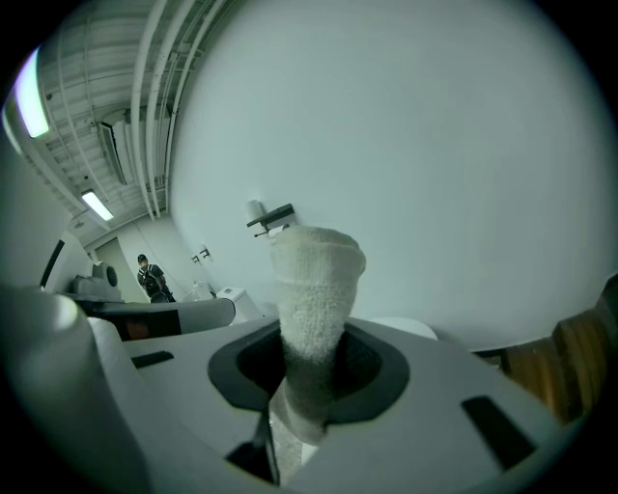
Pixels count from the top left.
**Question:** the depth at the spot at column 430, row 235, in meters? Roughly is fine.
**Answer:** Close to 0.39 m.

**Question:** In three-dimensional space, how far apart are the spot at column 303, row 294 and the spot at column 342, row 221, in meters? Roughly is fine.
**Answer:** I get 0.52 m.

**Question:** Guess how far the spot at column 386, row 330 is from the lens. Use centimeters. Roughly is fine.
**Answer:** That's 7 cm.

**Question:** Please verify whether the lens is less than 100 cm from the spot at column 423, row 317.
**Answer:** Yep

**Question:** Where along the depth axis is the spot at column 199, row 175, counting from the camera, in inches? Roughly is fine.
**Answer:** About 43 in from the camera.

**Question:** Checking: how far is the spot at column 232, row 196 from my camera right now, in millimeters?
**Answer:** About 918 mm.

